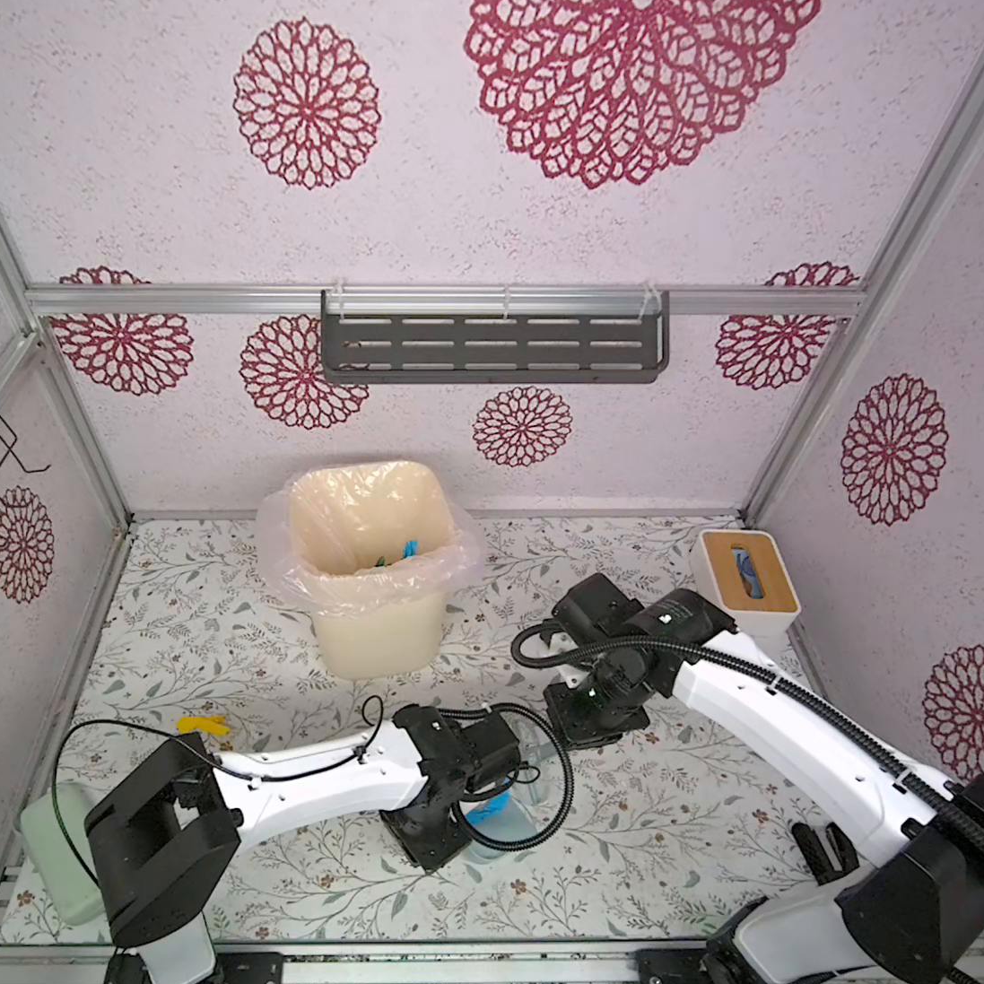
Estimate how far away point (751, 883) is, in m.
0.838
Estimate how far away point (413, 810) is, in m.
0.662
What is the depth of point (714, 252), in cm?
91.4
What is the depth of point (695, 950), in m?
0.779
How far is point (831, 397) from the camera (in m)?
1.054
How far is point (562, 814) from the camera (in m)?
0.669
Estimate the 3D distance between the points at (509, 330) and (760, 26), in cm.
40.9
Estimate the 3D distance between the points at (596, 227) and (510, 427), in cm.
34.3
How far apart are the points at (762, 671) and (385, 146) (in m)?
0.729
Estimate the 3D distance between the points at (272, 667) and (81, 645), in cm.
34.3
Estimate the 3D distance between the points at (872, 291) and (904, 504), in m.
0.300
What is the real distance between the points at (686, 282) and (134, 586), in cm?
97.9
